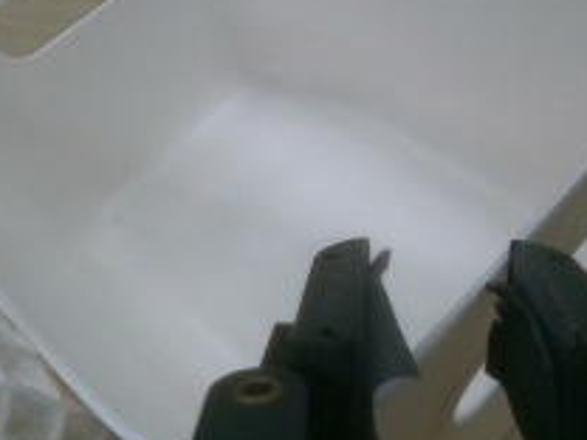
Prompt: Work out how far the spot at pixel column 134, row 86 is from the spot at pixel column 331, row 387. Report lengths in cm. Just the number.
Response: 29.0

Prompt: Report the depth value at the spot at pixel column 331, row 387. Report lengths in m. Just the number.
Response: 0.073

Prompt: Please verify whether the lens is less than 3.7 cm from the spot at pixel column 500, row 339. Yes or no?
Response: no

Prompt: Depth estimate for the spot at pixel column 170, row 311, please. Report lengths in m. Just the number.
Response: 0.293

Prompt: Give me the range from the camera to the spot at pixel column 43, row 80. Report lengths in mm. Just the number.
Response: 314

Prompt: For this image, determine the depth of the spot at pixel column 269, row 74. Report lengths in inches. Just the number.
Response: 13.8

